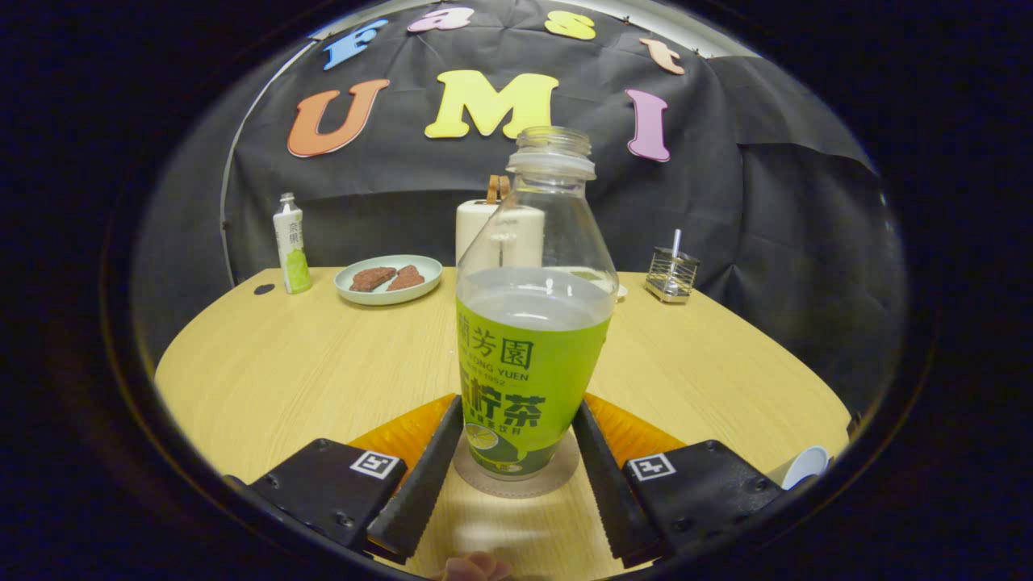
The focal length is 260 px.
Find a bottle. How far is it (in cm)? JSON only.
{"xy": [536, 273], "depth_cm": 8.5}
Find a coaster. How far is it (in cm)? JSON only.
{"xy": [550, 478], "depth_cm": 13.1}
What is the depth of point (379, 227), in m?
0.537
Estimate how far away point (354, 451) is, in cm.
6.2
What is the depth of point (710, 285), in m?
0.798
